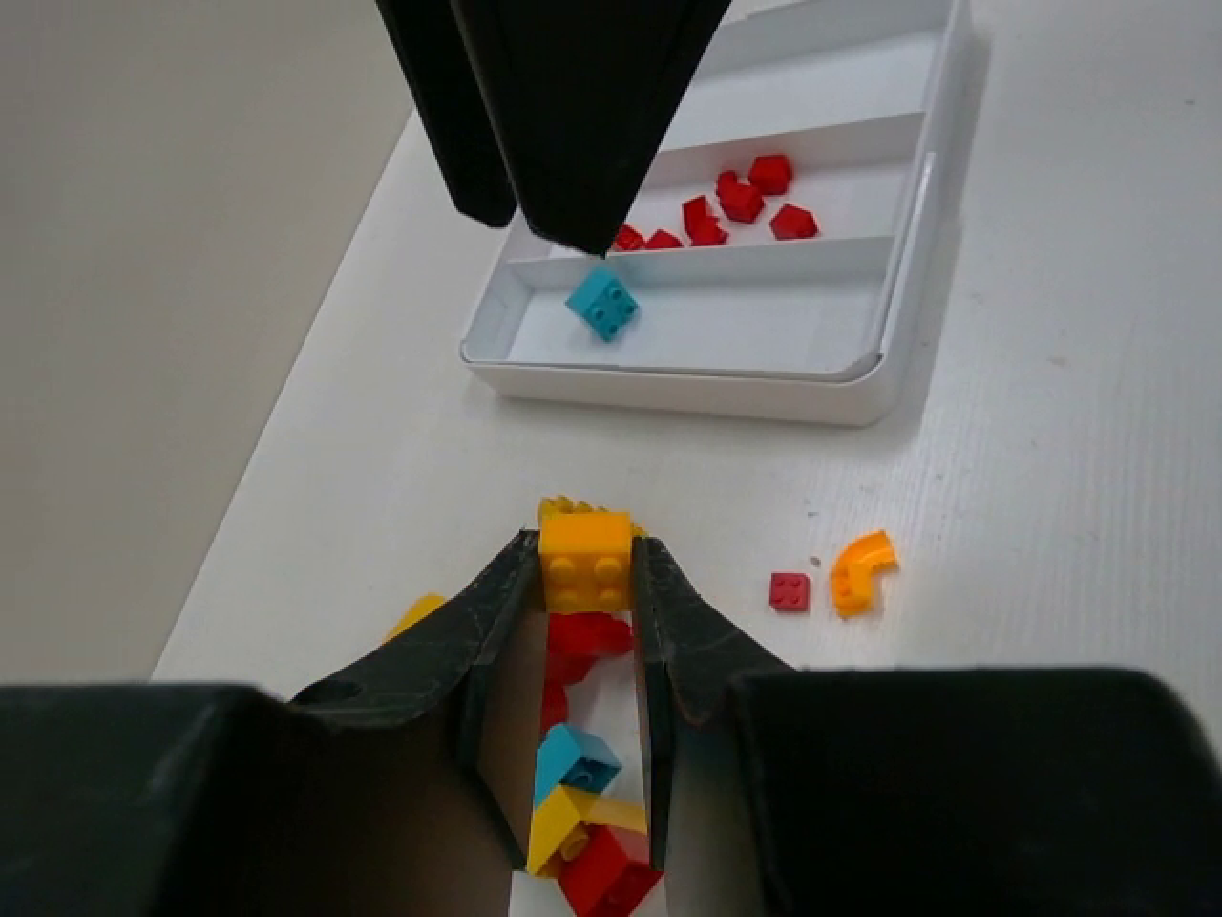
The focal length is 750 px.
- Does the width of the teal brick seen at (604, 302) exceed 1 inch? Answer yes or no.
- yes
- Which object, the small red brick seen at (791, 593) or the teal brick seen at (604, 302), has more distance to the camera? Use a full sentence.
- Of the two, the small red brick seen at (791, 593) and the teal brick seen at (604, 302), the farther is the teal brick.
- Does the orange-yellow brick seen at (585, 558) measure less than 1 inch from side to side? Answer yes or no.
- yes
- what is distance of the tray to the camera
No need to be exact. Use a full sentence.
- The range from the camera to the tray is 16 inches.
